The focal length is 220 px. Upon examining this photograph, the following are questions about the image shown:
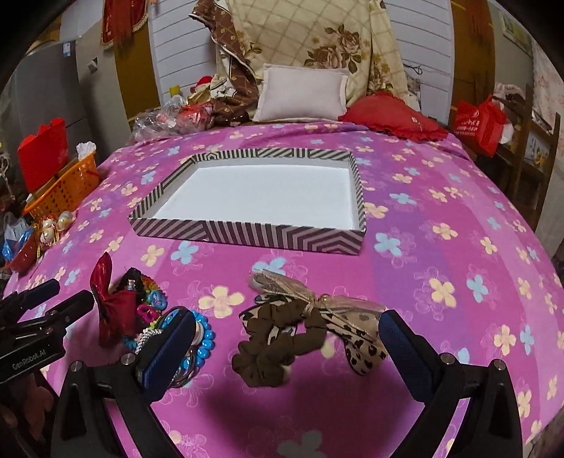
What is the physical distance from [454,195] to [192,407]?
1.691ft

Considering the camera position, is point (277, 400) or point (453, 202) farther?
point (453, 202)

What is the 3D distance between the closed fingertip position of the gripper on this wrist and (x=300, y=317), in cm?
4.7

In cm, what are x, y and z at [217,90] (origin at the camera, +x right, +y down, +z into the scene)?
(-32.9, -79.2, 82.5)

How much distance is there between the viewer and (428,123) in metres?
0.54

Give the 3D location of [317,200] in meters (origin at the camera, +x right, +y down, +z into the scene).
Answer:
(0.049, -0.074, 0.314)

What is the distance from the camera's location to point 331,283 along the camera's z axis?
0.21 m

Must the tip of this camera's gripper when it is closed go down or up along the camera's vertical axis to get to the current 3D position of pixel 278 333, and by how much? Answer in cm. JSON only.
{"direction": "down", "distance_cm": 3.1}

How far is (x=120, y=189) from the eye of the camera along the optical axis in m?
0.41

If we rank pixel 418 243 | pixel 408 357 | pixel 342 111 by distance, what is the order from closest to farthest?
pixel 408 357
pixel 418 243
pixel 342 111

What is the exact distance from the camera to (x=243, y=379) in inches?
5.60

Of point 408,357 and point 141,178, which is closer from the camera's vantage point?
point 408,357

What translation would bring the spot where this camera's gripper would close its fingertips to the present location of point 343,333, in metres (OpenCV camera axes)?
(0.044, 0.028, 0.026)

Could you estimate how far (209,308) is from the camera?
20.1 centimetres

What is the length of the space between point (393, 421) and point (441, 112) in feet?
4.75

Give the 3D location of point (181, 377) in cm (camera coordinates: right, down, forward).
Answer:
(-8.7, 10.8, 14.7)

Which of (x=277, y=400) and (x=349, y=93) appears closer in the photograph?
(x=277, y=400)

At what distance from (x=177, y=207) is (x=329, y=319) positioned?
0.993 feet

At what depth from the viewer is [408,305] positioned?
0.609 ft

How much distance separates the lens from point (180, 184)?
0.38 m

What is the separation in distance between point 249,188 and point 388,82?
954mm

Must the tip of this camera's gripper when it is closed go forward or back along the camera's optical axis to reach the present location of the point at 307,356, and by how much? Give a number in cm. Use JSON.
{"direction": "forward", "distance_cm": 3.4}

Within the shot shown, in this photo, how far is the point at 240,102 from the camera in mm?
799

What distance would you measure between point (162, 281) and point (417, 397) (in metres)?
0.26

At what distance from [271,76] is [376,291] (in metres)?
1.10

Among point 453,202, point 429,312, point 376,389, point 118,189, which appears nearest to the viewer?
point 376,389

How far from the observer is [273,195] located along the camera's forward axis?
0.33m
